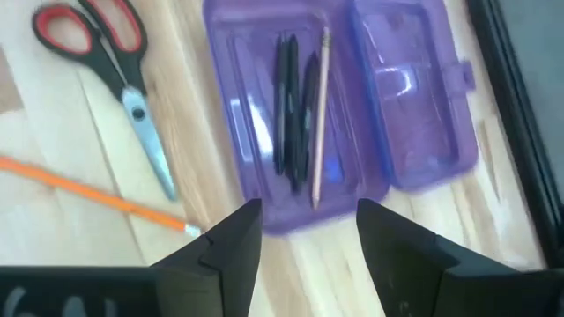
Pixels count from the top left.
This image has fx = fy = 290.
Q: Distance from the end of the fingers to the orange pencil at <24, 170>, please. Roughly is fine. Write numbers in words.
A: Nine inches.
